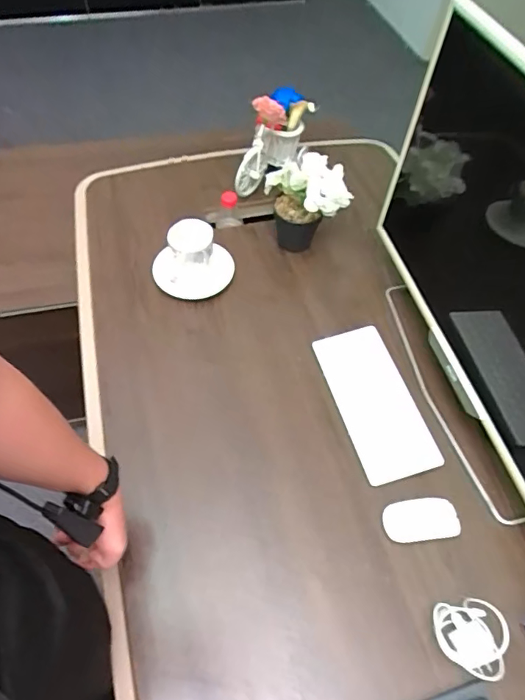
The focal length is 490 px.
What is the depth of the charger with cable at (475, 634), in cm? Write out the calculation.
Opposite edges: (479, 598), (479, 680)
Physical span ≈ 10.4 cm
Span in pixels = 680 - 598 = 82 px
Depth = focal length · physical span / span in pixels = 490 · 10.4 / 82 = 62.1 cm
